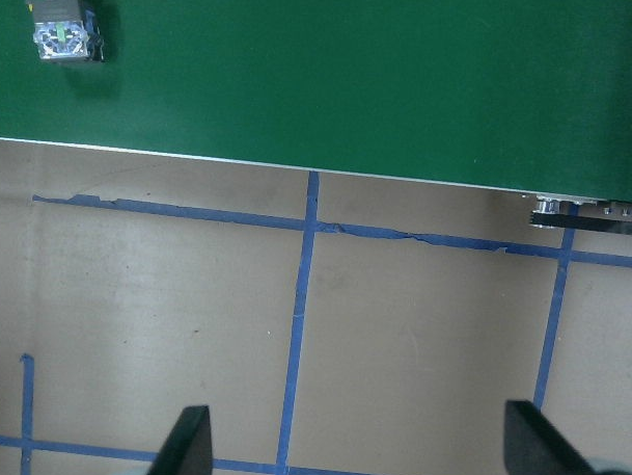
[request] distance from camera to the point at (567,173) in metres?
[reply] 0.363
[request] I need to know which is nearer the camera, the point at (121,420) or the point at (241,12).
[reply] point at (241,12)
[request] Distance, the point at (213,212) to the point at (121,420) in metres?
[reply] 0.221
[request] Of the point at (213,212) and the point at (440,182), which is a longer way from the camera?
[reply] point at (213,212)
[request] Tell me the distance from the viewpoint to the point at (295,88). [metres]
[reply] 0.357
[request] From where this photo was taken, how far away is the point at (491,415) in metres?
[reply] 0.467
